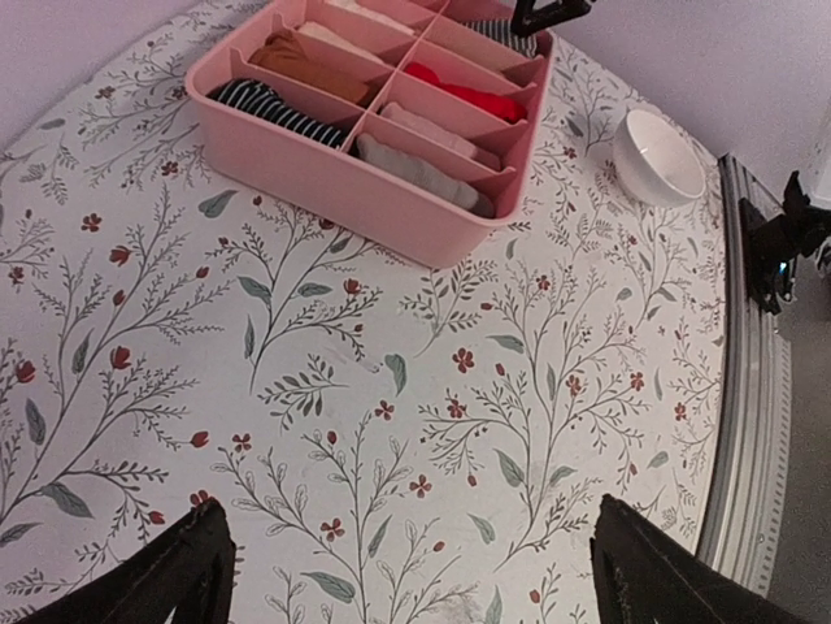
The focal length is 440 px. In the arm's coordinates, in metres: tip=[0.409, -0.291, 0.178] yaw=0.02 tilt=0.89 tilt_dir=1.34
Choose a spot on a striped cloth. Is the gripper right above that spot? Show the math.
Striped cloth: pixel (249, 96)
Going straight down, the gripper lands at: (328, 502)
Error right in the picture: about -0.084 m
Error up in the picture: about 0.249 m
Picture right, in the arm's axes = (cos(yaw), sin(yaw)) = (cos(0.02), sin(0.02)) = (1.000, 0.020)
Picture up, in the arm's axes = (-sin(yaw), cos(yaw)) = (-0.020, 1.000)
Move = error right * picture right + error up * picture up = -0.084 * (1.000, 0.020) + 0.249 * (-0.020, 1.000) = (-0.089, 0.247) m
Goal = tip + move = (0.409, -0.291) + (-0.089, 0.247) = (0.320, -0.044) m
Distance to move = sqrt((-0.089)^2 + 0.247^2) = 0.263 m
Lined up (within 0.02 m)? 0.263 >= 0.02, so no
